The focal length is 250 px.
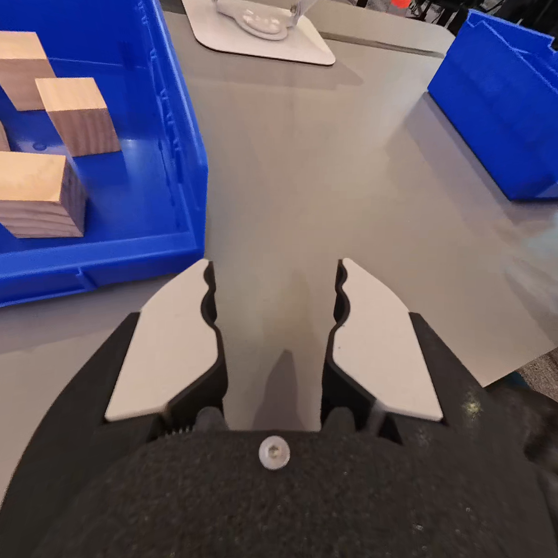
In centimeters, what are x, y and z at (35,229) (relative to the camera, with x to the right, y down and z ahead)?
(-16.3, -3.3, 16.8)

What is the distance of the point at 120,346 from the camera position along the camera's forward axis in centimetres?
7.6

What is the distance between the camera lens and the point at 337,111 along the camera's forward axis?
355 millimetres

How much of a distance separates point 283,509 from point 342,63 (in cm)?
56.9

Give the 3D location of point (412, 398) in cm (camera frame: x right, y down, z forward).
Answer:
(3.3, 3.0, 6.3)

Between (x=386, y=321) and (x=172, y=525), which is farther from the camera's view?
(x=386, y=321)

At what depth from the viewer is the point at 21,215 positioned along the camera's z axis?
155 mm

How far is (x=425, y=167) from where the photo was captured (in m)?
0.346

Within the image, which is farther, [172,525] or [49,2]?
[49,2]

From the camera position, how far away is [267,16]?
1.345 feet

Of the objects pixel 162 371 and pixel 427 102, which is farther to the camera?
pixel 427 102

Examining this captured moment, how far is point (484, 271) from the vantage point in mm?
282

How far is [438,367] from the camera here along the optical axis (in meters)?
0.070

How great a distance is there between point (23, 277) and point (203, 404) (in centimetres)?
12.2

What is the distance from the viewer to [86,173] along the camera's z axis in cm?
20.9

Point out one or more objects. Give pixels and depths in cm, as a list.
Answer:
- grey bench (302, 180): 27.5 cm

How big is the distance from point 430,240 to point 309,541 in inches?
12.06

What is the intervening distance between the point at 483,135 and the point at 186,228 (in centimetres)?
46.7
